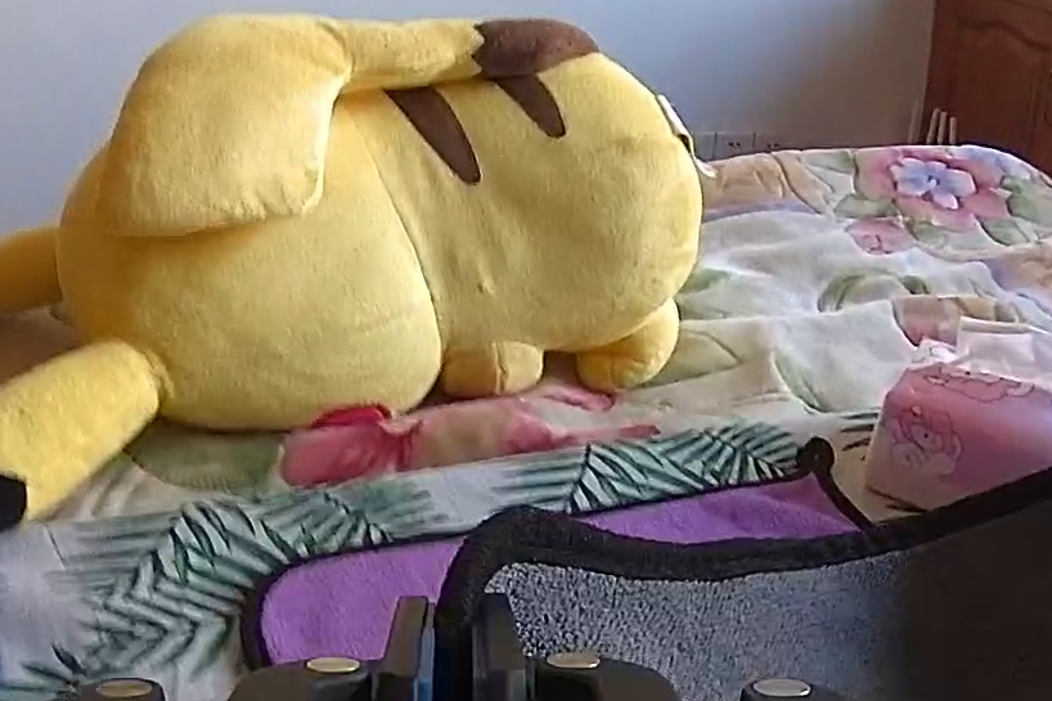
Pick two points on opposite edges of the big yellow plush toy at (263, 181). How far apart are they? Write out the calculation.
Actual span ≈ 21.9 cm
Endpoints: (225, 15), (318, 422)
Apparent span = √((318 - 225)² + (422 - 15)²) = 417 px
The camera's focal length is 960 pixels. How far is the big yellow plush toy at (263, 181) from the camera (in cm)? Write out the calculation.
Depth = focal length · actual span / apparent span = 960 · 21.9 / 417 = 50.4 cm
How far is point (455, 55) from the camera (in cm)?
49.8
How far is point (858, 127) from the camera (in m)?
1.66
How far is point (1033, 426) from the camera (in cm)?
37.7
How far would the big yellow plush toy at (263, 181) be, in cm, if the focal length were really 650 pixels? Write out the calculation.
Depth = focal length · actual span / apparent span = 650 · 21.9 / 417 = 34.1 cm
